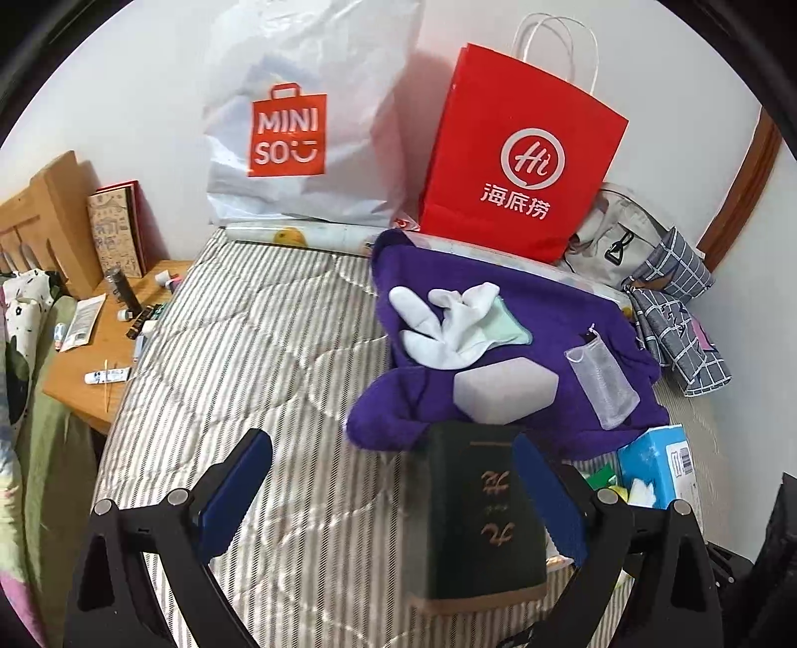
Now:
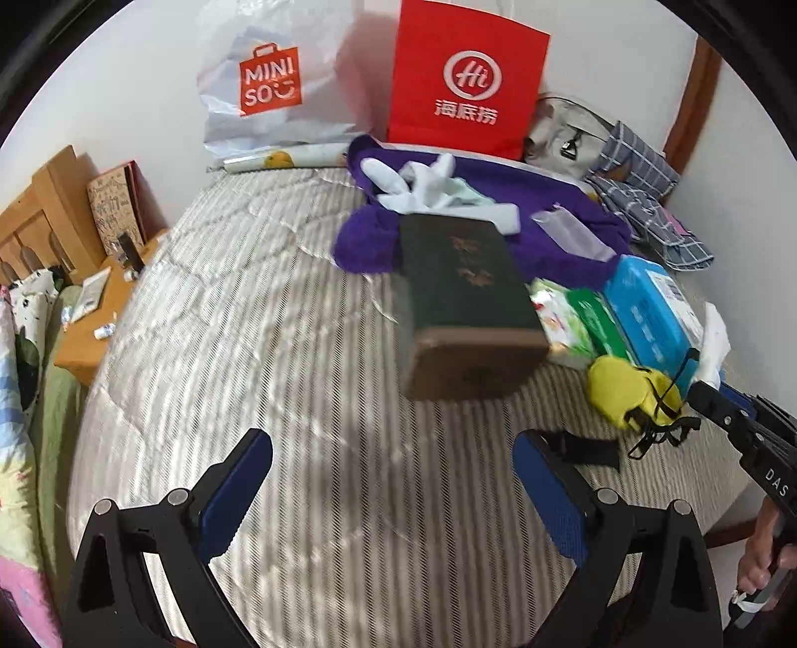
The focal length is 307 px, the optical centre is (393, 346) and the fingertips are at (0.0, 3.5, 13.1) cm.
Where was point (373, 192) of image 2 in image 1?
[399, 327]
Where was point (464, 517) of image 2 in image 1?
out of view
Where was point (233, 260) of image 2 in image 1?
[230, 400]
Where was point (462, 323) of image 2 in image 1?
[471, 595]
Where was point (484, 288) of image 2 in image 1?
[503, 545]
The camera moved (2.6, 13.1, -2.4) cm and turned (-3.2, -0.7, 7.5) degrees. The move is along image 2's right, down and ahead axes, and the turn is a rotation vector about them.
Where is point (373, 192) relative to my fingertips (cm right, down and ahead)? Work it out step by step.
Same point in image 1: (399, 327)
Lens distortion: too large to triangulate
Estimated depth ~ 28.9 cm
Right of the camera ~ -2.1 cm
Down from the camera ~ -16.0 cm
Offset = (right, down, depth) - fingertips = (-2.1, -16.0, 28.9) - (0.0, 3.5, 13.1) = (-2.1, -19.5, 15.8) cm
Would closing now pinch that exact spot? no
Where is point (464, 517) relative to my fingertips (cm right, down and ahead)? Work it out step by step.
Same point in image 1: out of view, so can't triangulate
Estimated depth ~ 15.7 cm
Right of the camera ~ 4.2 cm
Down from the camera ~ 10.0 cm
Offset = (right, down, depth) - fingertips = (4.2, 10.0, 15.7) - (0.0, 3.5, 13.1) = (4.2, 6.5, 2.6) cm
Would closing now pinch that exact spot? no
